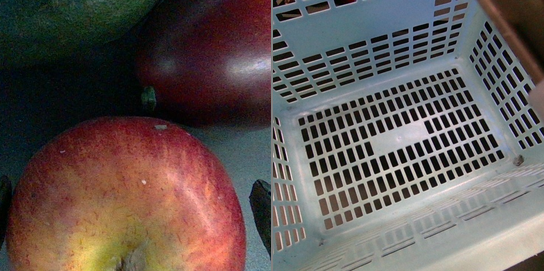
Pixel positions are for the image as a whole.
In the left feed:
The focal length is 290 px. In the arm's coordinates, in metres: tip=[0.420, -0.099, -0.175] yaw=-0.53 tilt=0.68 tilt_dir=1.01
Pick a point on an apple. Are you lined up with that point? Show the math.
Apple: at (125, 215)
Going straight down, the gripper lands at: (129, 188)
Error right in the picture ≈ -0.004 m
Error up in the picture ≈ -0.005 m
Picture right, in the arm's axes = (cos(yaw), sin(yaw)) = (cos(-0.53), sin(-0.53)) = (0.863, -0.506)
Picture up, in the arm's axes = (-sin(yaw), cos(yaw)) = (0.506, 0.863)
Move = error right × picture right + error up × picture up = -0.004 × (0.863, -0.506) + (-0.005) × (0.506, 0.863) = (-0.006, -0.002) m
Goal = tip + move = (0.420, -0.099) + (-0.006, -0.002) = (0.414, -0.101) m
Distance to move = √((-0.006)² + (-0.002)²) = 0.006 m
Lined up (within 0.02 m)? 0.006 < 0.02, so yes
